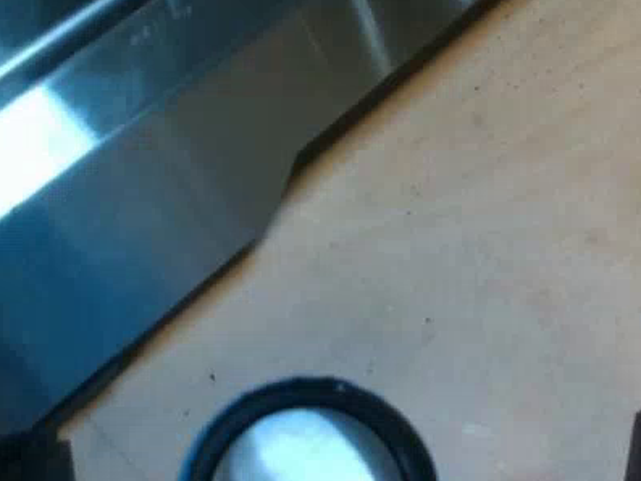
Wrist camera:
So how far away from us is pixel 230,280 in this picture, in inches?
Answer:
About 7.0 inches
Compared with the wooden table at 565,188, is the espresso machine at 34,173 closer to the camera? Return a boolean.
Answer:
True
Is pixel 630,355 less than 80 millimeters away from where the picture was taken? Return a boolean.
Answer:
False
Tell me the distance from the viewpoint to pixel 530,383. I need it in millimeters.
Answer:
About 168 millimeters
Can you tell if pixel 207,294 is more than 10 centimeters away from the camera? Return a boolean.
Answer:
True
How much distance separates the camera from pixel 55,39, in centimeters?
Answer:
About 13.4 centimeters
